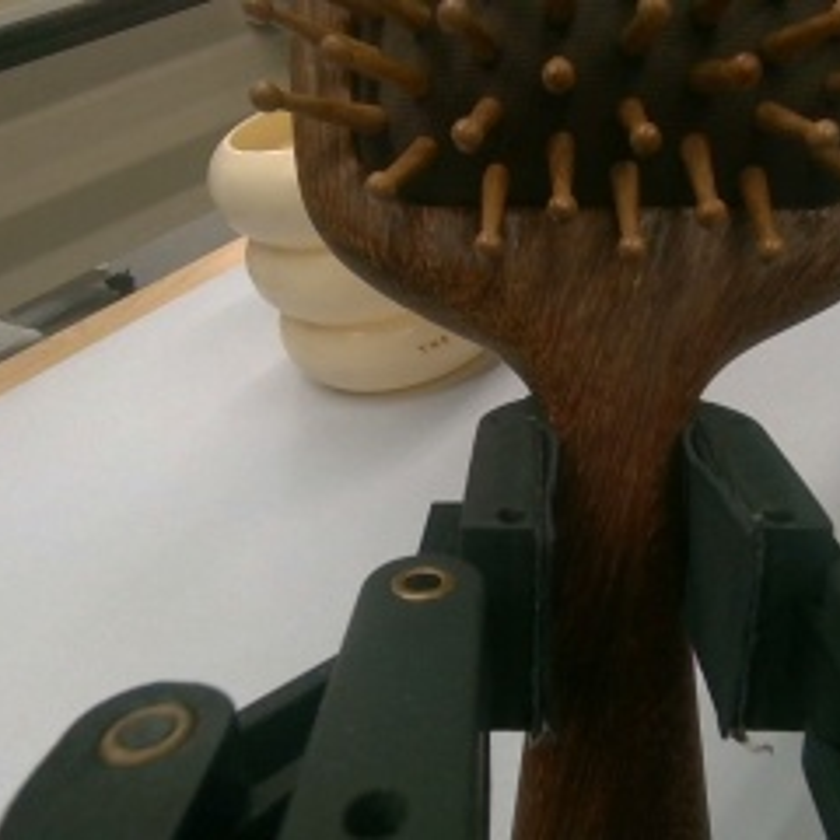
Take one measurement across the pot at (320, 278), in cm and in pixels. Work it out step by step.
Real size ≈ 11.0 cm
Edges: (217, 146), (415, 387)
Apparent size = √((415 - 217)² + (387 - 146)²) = 312 px
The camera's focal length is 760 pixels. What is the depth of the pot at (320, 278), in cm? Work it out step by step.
Distance = focal length · real size / apparent size = 760 · 11.0 / 312 = 26.8 cm
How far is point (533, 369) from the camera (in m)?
0.089
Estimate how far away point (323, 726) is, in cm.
5.3
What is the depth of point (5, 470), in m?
0.319
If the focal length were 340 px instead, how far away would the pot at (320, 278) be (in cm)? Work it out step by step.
Distance = focal length · real size / apparent size = 340 · 11.0 / 312 = 12.0 cm
